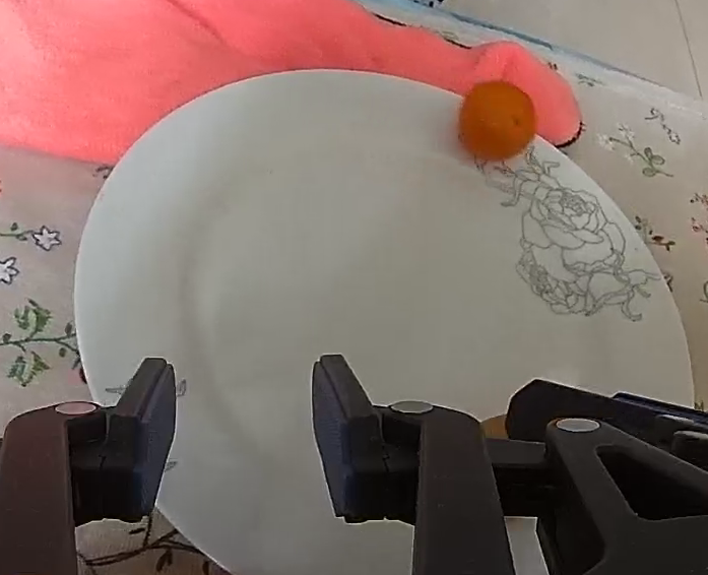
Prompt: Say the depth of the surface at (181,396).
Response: About 19.5 cm

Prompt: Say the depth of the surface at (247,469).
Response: About 19.0 cm

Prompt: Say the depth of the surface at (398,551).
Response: About 19.1 cm

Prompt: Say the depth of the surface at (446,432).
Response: About 10.2 cm

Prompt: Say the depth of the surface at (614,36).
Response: About 109.3 cm

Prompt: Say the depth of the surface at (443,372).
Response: About 23.3 cm

